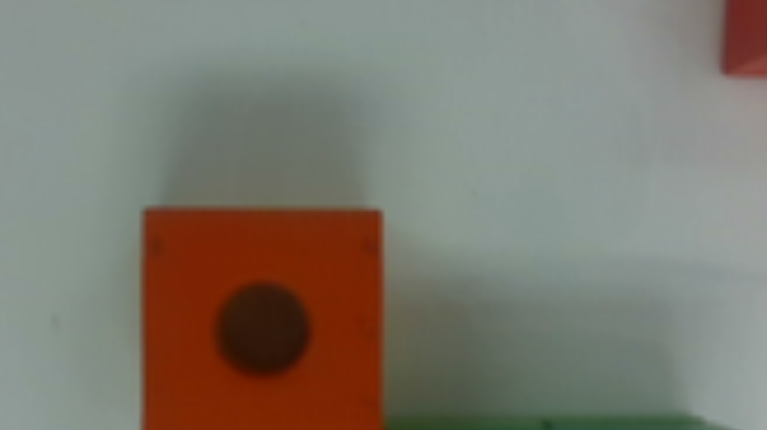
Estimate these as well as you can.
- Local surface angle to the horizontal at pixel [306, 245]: 2°
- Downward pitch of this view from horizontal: 85°
